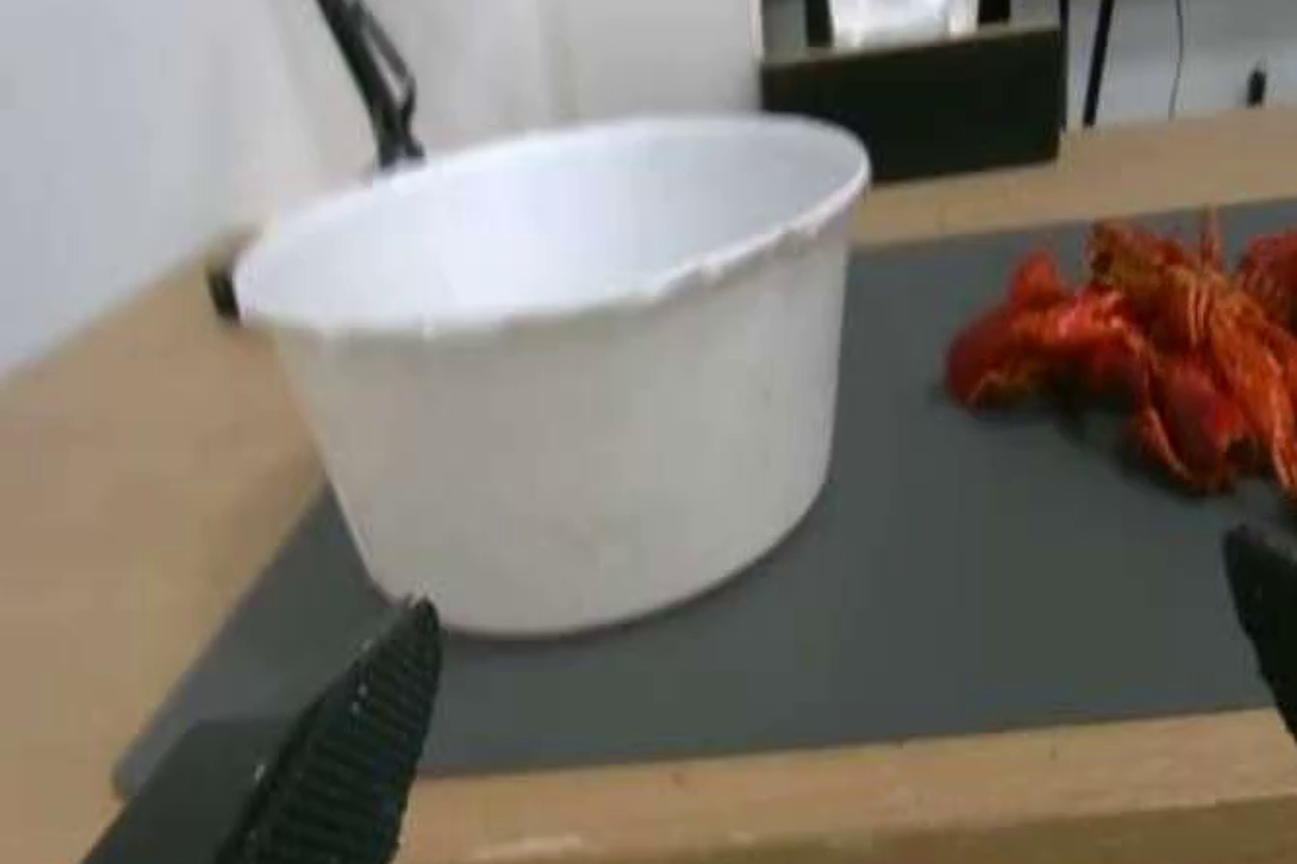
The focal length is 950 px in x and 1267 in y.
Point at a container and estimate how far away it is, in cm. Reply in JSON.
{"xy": [560, 363], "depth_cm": 28.1}
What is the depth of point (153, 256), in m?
0.89
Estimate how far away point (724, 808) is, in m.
0.26
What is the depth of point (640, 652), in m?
0.32
